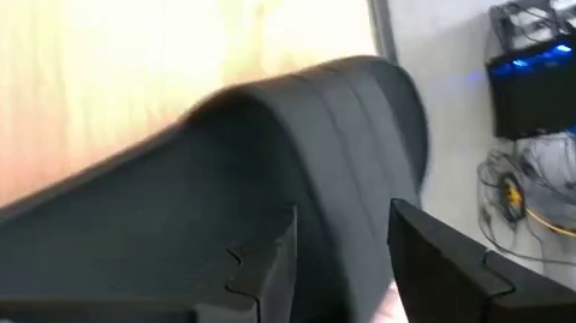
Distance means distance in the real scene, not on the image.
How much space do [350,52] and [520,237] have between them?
2306mm

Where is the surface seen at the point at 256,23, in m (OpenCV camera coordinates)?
(-0.015, -0.066, 0.183)

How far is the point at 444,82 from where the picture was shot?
1.88 meters

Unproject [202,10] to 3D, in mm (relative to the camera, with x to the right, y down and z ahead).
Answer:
(-37, -66, 168)

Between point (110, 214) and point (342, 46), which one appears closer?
point (110, 214)

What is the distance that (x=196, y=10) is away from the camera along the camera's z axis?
0.546ft

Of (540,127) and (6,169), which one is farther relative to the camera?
(540,127)

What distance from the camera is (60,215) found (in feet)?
0.42

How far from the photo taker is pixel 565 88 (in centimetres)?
182.9

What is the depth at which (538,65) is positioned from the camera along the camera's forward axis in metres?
1.92

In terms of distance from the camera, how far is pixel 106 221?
5.34 inches

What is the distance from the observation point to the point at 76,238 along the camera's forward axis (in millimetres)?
130

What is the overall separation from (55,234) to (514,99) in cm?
232.2

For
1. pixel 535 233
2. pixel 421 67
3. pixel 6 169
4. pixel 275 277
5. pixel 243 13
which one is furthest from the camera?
pixel 535 233

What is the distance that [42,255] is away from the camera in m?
0.12

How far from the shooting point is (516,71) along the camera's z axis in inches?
79.01

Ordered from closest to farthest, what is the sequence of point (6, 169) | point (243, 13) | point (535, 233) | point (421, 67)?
point (6, 169) < point (243, 13) < point (421, 67) < point (535, 233)

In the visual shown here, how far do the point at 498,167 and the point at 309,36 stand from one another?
217.6 centimetres

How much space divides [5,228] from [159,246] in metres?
0.05

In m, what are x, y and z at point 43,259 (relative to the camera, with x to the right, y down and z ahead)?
(-0.076, 0.031, 0.124)

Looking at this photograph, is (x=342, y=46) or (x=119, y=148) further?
(x=342, y=46)

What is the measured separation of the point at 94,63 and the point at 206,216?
2.71 inches

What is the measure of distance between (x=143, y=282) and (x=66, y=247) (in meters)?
0.03
